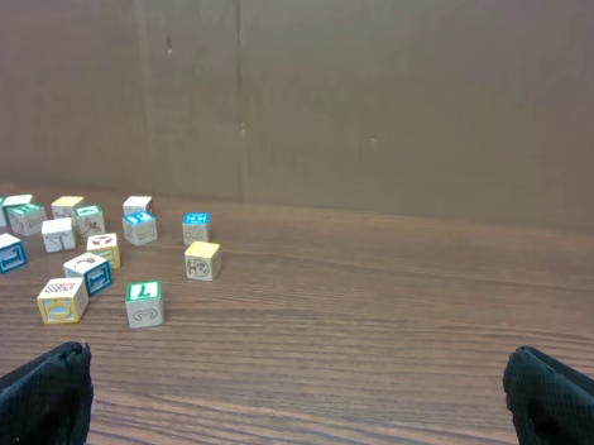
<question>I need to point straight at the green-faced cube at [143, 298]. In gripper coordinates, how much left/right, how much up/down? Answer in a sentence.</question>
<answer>It's 15.1 centimetres left and 14.9 centimetres down in the gripper's frame.</answer>
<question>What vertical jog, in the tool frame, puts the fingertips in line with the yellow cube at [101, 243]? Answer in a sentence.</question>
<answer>For the arm to point straight at the yellow cube at [101, 243], its up/down shift in the gripper's own frame is 14.5 centimetres down.</answer>
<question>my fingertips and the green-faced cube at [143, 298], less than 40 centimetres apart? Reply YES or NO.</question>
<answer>YES</answer>
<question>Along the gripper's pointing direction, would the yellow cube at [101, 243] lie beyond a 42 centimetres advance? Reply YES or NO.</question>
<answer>NO</answer>
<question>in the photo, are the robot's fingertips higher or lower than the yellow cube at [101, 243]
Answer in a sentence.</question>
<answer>In the photo, the robot's fingertips appear lower than the yellow cube at [101, 243].</answer>
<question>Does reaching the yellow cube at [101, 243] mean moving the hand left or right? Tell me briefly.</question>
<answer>Left for the yellow cube at [101, 243].</answer>
